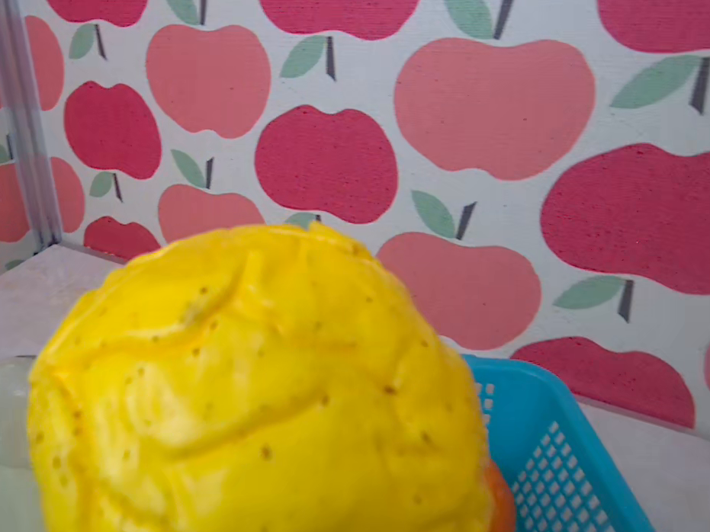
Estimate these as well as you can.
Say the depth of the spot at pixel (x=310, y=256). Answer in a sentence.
The estimated depth of the spot at pixel (x=310, y=256) from the camera is 7.3 cm.
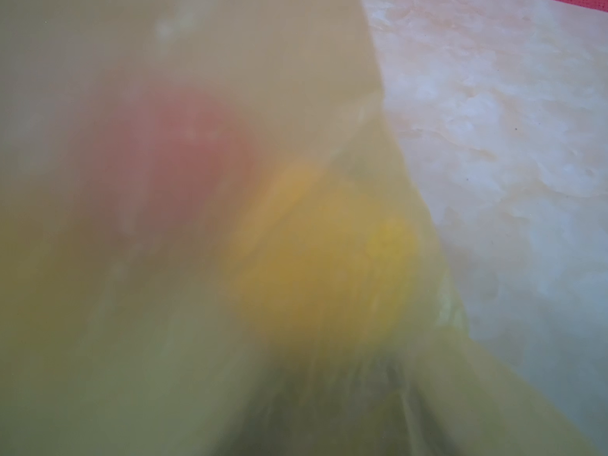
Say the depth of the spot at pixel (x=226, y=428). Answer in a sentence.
The estimated depth of the spot at pixel (x=226, y=428) from the camera is 10.3 cm.
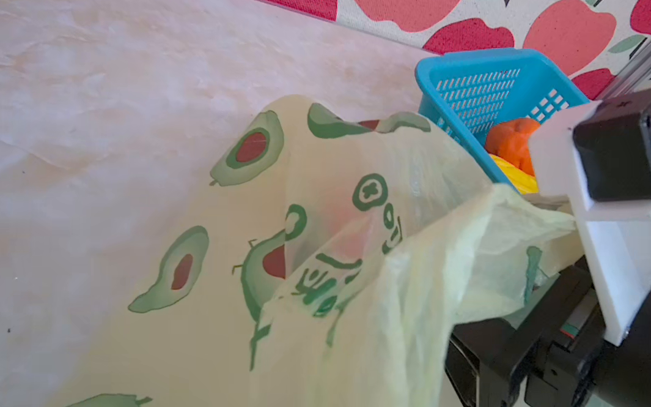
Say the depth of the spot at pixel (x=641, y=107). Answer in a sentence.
The estimated depth of the spot at pixel (x=641, y=107) from the camera is 11.6 cm.
